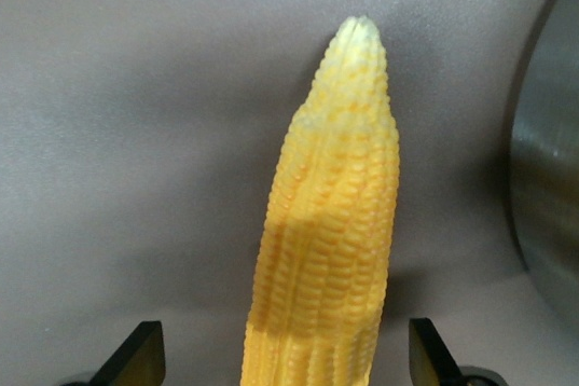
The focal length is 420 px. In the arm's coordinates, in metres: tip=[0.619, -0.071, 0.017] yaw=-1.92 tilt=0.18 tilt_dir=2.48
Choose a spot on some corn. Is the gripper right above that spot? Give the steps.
Corn: pixel (320, 270)
Spot straight below the gripper: (287, 326)
Gap right in the image ≈ 0.015 m
Gap up in the image ≈ 0.038 m
Image right, in the arm's axes = (cos(yaw), sin(yaw)) = (cos(-1.92), sin(-1.92)) = (-0.342, -0.940)
Image up, in the arm's axes = (-sin(yaw), cos(yaw)) = (0.940, -0.342)
Move = gap right × image right + gap up × image up = 0.015 × (-0.342, -0.940) + 0.038 × (0.940, -0.342) = (0.031, -0.027) m
New position = tip + move = (0.619, -0.071) + (0.031, -0.027) = (0.650, -0.098) m
Length of the move = √(0.031² + (-0.027)²) = 0.041 m
Lined up (within 0.02 m)? 0.041 ≥ 0.02, so no
